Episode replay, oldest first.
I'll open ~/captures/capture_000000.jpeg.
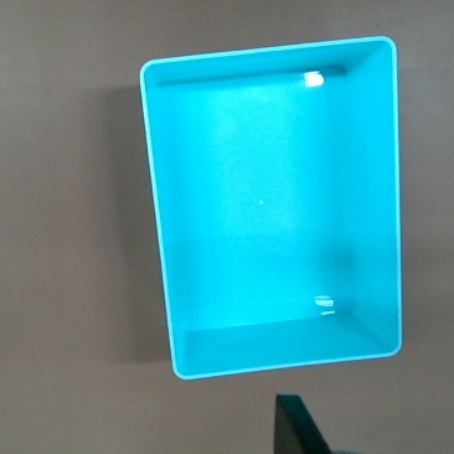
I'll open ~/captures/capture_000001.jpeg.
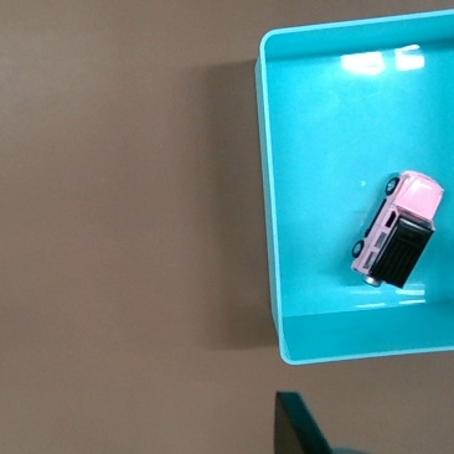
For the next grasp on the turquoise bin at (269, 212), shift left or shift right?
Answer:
right
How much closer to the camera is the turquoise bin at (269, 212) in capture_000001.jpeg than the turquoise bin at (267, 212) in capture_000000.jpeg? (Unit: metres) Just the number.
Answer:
0.115
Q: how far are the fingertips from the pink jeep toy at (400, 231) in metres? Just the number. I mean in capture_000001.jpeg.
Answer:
0.425
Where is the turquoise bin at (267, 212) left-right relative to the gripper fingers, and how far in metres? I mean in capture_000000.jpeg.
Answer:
0.130 right
